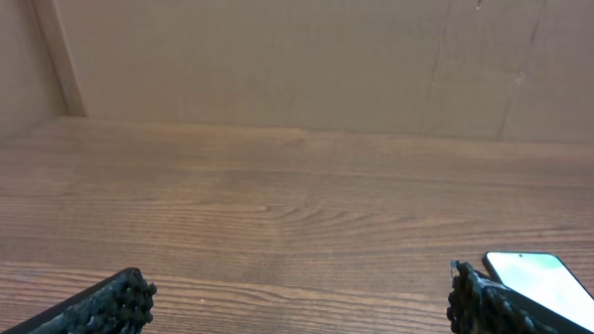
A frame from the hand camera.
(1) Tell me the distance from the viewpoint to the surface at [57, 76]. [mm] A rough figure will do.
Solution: Approx. 646 millimetres
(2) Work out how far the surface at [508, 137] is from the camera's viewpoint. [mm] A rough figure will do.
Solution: Approx. 597 millimetres
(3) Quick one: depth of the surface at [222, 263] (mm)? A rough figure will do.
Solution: Approx. 325 millimetres
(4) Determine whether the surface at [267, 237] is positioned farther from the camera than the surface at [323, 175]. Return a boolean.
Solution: False
